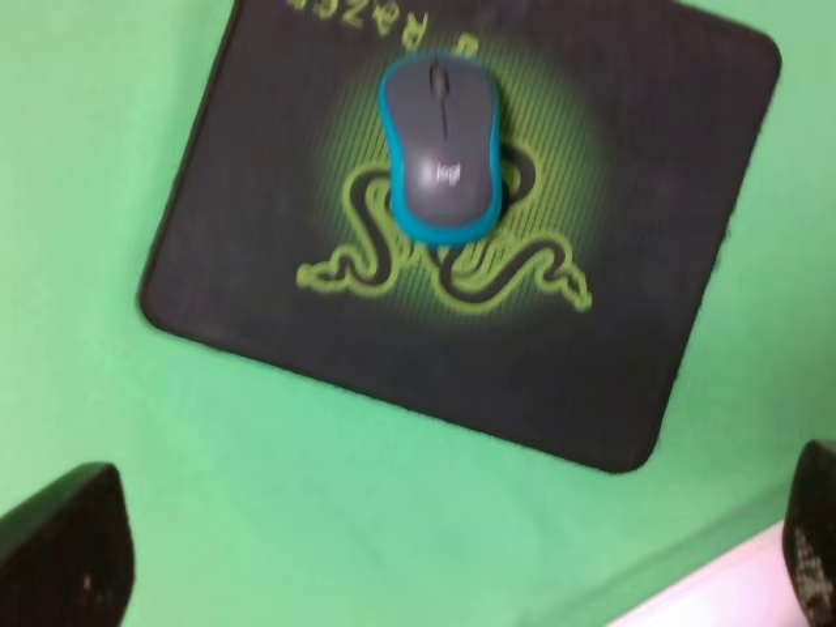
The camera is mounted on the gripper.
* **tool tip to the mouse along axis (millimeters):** 290
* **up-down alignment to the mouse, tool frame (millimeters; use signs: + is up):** 23
